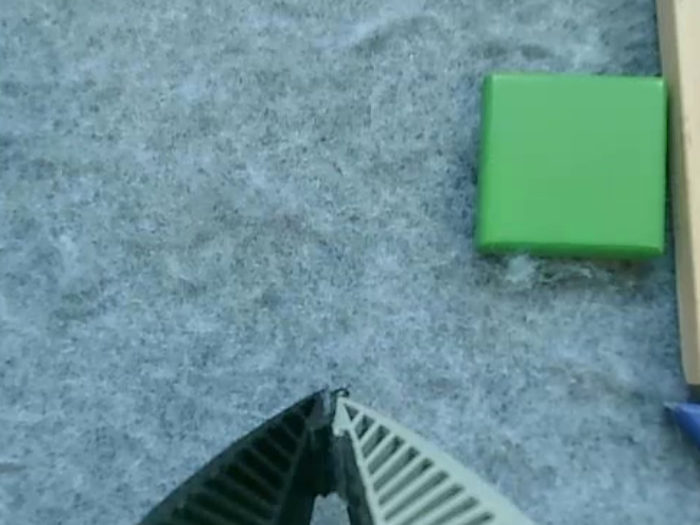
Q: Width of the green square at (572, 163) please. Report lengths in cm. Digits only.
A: 3.5
